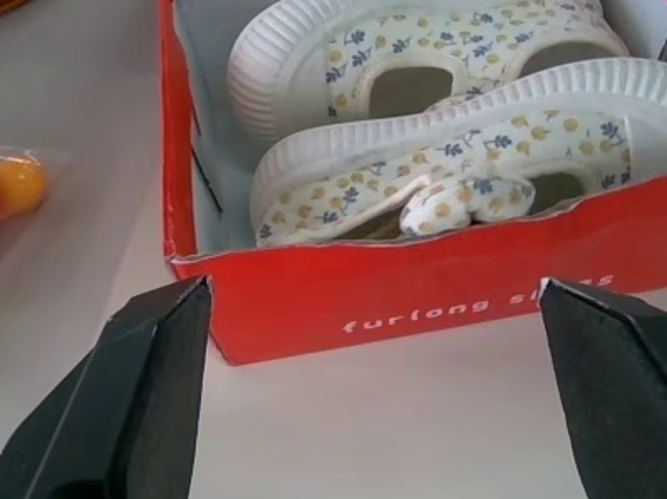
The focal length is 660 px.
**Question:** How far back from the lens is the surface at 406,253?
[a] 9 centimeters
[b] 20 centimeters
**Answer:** [b] 20 centimeters

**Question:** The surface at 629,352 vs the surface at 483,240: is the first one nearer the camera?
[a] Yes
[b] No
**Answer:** [a] Yes

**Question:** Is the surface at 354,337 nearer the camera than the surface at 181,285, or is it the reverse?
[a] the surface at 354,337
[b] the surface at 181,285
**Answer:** [b] the surface at 181,285

